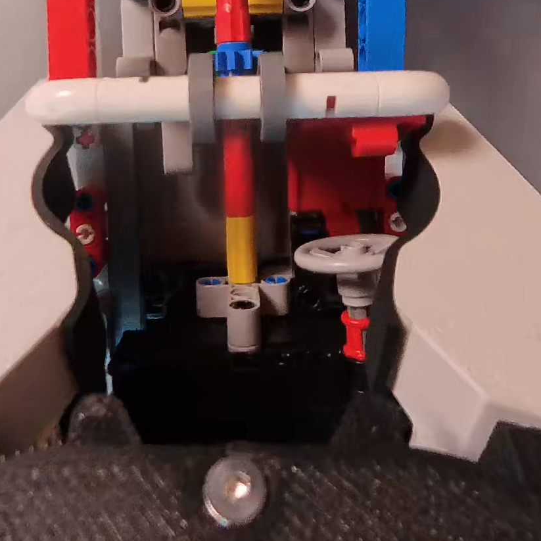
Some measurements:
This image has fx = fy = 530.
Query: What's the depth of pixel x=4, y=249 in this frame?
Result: Depth: 80mm.
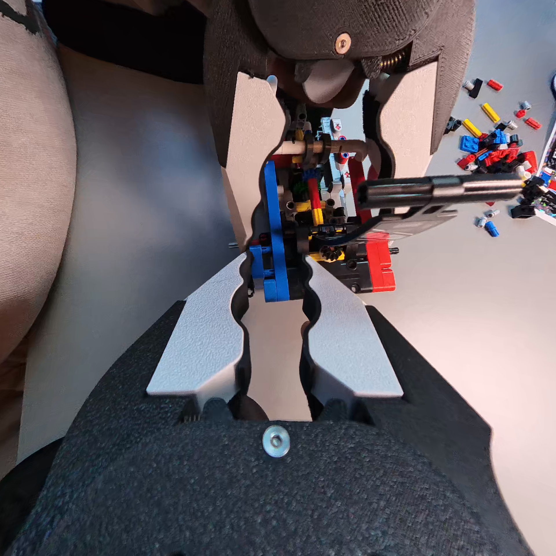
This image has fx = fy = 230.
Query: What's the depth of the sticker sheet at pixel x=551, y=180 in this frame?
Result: Depth: 242mm.
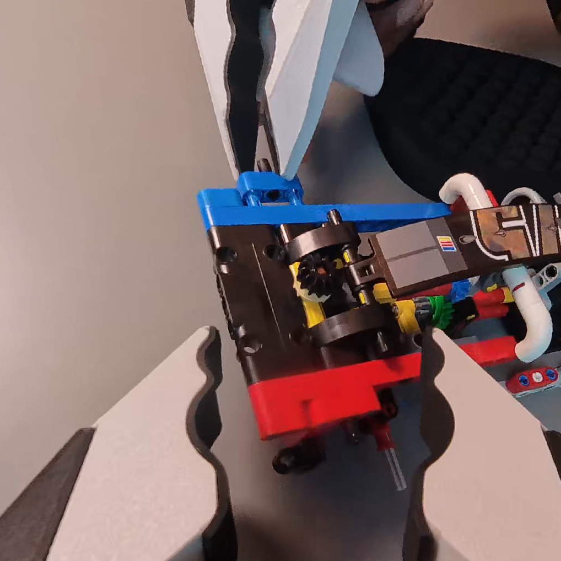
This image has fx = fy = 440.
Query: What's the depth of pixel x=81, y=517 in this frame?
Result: Depth: 69mm.
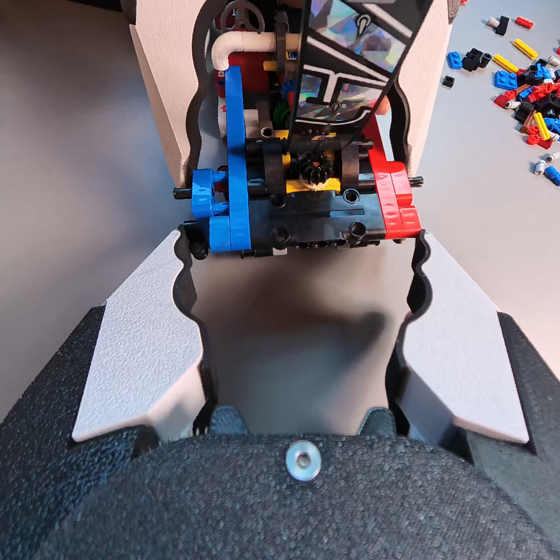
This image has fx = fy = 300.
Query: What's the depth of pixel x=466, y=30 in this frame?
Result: Depth: 229mm.
